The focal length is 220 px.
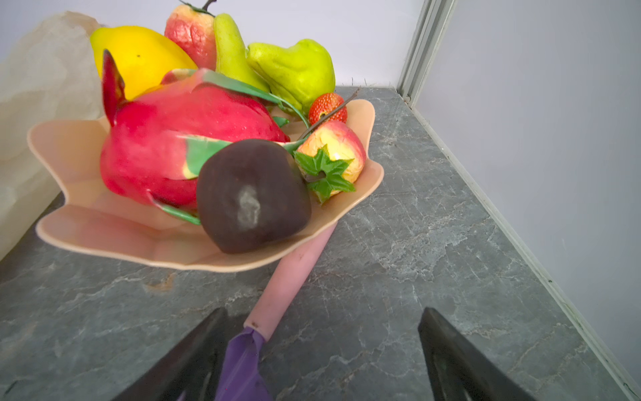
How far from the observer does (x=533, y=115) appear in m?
0.24

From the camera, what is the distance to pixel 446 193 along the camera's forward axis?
0.26 m

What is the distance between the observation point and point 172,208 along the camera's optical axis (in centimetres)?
14.3

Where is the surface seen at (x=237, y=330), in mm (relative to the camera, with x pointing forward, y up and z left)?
(151, -86, 58)

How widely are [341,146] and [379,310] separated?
0.12 meters

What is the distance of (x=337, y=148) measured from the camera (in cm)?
14.8

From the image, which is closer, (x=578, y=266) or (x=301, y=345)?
(x=301, y=345)

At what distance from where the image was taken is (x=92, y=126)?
0.607ft

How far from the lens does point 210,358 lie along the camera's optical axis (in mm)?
82

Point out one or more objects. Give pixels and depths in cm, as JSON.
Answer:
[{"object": "small red strawberry", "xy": [327, 107], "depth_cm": 20.4}, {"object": "pale strawberry", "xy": [333, 153], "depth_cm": 14.8}, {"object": "dragon fruit", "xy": [166, 146], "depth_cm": 13.1}, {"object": "dark round fruit", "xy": [253, 194], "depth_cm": 10.5}, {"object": "yellow citrus", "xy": [138, 55], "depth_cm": 17.0}, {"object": "pink wavy-edged dish", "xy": [103, 239], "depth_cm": 12.1}]

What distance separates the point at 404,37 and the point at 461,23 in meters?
0.10

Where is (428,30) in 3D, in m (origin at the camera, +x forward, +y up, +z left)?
(0.372, 0.253, -0.173)

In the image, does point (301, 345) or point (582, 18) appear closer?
point (301, 345)

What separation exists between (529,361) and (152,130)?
28.8cm

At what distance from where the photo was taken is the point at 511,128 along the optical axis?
261mm

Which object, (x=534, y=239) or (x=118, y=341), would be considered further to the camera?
(x=534, y=239)

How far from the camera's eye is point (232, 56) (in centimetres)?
19.1

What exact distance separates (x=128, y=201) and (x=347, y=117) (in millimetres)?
186
